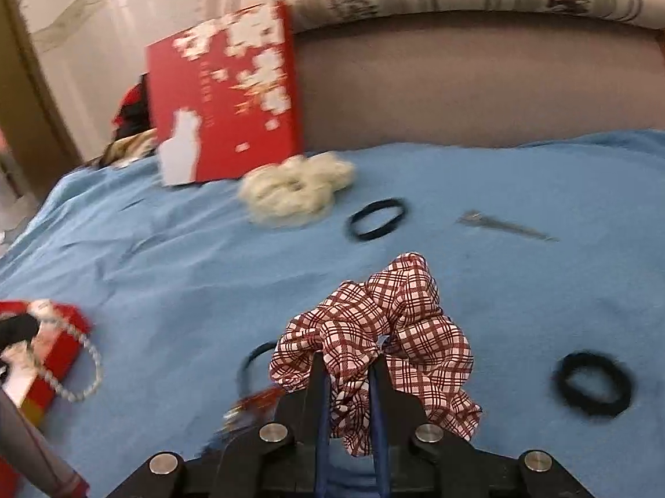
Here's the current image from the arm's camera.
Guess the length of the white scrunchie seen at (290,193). 11.5 centimeters
